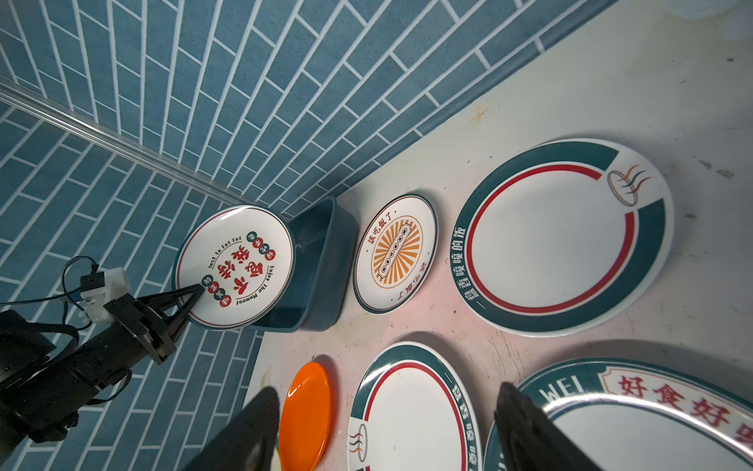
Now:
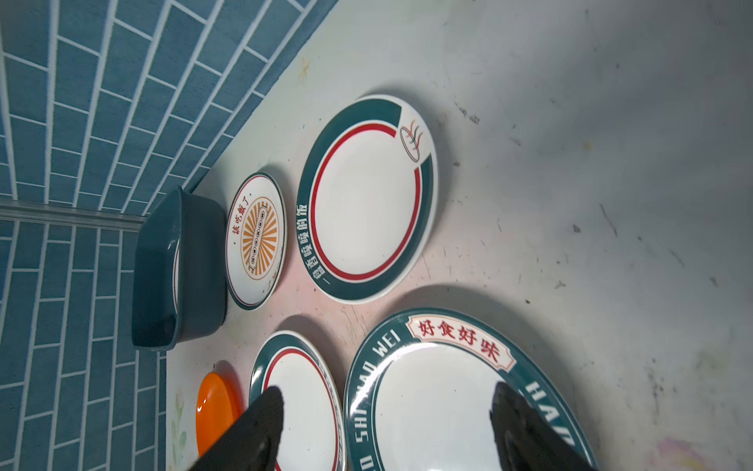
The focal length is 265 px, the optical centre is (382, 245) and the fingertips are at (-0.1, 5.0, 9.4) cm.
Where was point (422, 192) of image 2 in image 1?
[638, 238]
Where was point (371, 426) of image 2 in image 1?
out of view
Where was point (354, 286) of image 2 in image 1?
[517, 317]
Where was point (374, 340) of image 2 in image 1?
[544, 381]
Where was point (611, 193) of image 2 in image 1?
out of view
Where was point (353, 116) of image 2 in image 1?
[545, 155]
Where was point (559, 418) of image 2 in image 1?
out of view
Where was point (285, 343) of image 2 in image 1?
[410, 355]
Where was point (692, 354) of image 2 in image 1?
out of view
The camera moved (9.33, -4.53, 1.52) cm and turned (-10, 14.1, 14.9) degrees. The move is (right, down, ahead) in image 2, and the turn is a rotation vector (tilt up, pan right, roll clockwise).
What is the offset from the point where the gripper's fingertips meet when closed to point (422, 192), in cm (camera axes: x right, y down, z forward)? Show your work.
Same point in image 1: (638, 238)
Lens distortion: small
With the camera's turn undone = (638, 238) rotated by (10, -14.1, -14.9) degrees = (528, 147)
Parallax in x = 528 - 422 = 106 px
Pixels from centre = 528 - 382 = 146 px
Depth = (focal length · move right - pixels from centre · move ahead) / parallax = (265 · 9.33 - 146 · 1.52) / 106 = (2472.45 - 221.92) / 106 = 2250.53 / 106 = 21.2 cm
Right of the camera ≈ 3.2 cm
Down from the camera ≈ -4.0 cm
From the fingertips = (right, down, depth) - fingertips = (3.2, -4.0, 21.2) - (-0.1, 5.0, 9.4) = (3.3, -9.0, 11.8) cm
Would closing now pinch that exact spot? no
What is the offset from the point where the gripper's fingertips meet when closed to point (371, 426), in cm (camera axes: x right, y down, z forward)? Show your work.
Same point in image 1: out of view, so can't triangulate
Depth ≈ 23.0 cm
Right of the camera ≈ -1.0 cm
Down from the camera ≈ 14.7 cm
From the fingertips = (right, down, depth) - fingertips = (-1.0, 14.7, 23.0) - (-0.1, 5.0, 9.4) = (-0.9, 9.7, 13.6) cm
Would closing now pinch that exact spot? no
